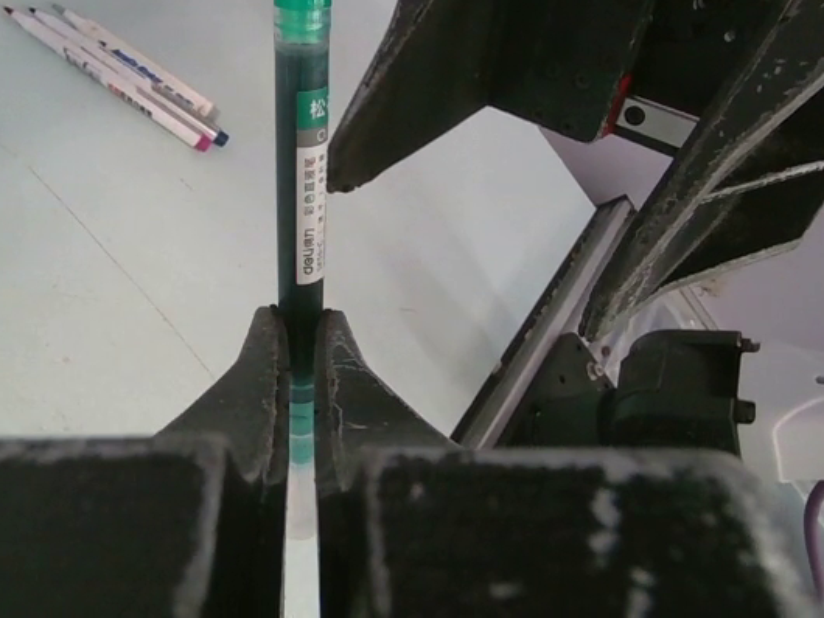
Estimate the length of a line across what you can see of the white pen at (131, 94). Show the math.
Physical size: about 13.3 cm
Endpoints: (7, 6), (207, 148)
Apparent size = sqrt((207 - 7)^2 + (148 - 6)^2) = 245 px
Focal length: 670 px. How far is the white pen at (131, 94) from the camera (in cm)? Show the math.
Depth = focal length * physical size / apparent size = 670 * 13.3 / 245 = 36.4 cm
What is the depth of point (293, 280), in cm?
13.3
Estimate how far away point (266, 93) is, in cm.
45.6
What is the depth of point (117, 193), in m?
0.366
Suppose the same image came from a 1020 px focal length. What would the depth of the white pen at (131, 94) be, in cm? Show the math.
Depth = focal length * physical size / apparent size = 1020 * 13.3 / 245 = 55.4 cm
